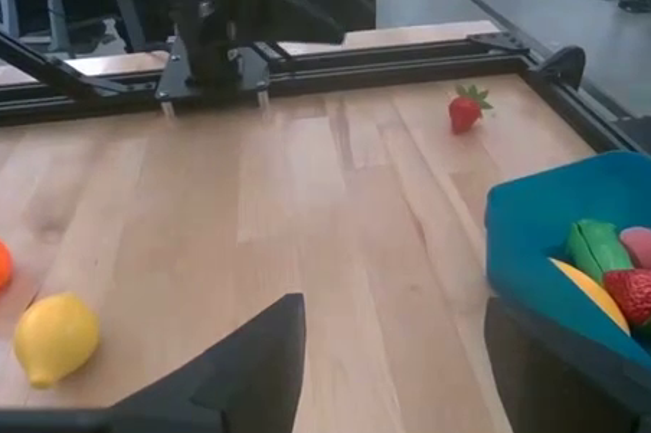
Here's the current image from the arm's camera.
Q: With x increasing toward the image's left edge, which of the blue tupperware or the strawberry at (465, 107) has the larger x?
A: The strawberry
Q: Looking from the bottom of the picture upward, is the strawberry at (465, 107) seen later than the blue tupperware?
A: Yes
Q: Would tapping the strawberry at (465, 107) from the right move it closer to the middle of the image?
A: Yes
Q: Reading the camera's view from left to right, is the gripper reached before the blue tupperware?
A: Yes
